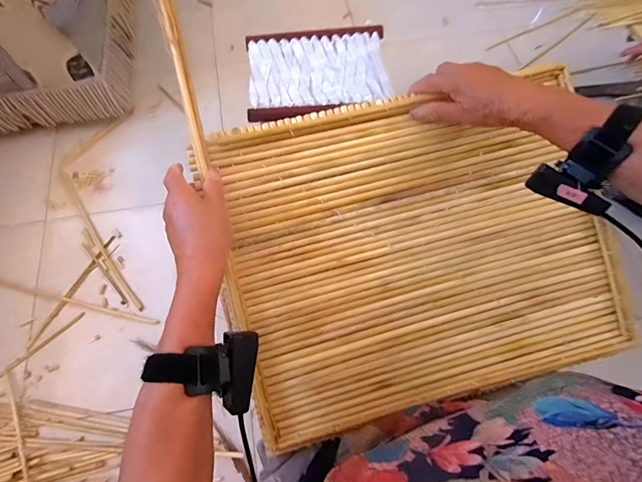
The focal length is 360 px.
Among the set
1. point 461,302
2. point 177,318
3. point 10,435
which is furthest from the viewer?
point 10,435

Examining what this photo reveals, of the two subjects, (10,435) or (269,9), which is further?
(269,9)

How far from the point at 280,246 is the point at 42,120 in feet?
3.11

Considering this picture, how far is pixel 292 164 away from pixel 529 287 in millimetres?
319

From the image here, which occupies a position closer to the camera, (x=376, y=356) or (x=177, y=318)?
(x=177, y=318)

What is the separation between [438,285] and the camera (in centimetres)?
43.7

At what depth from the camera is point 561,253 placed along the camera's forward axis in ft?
1.50

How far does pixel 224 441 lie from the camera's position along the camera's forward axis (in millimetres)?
743

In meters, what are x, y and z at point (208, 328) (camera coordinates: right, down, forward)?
(-0.096, 0.074, 0.302)

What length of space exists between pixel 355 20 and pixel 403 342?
116.4 cm

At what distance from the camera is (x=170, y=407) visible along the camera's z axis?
0.26 meters

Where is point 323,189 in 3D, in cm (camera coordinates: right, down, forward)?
(0.2, -6.1, 41.6)

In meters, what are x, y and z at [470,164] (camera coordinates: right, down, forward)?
(0.178, -0.093, 0.442)

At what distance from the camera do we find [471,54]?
1181 millimetres

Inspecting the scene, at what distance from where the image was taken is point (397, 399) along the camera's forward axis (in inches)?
16.48

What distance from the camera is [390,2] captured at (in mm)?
1224

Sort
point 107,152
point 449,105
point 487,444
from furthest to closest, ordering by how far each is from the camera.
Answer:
point 107,152, point 449,105, point 487,444

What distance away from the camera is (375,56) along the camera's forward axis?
752 millimetres

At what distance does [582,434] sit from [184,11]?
1393mm

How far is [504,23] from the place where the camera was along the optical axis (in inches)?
46.73

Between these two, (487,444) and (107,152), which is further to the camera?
(107,152)

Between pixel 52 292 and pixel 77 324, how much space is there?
0.337 feet

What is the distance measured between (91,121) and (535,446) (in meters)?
1.18
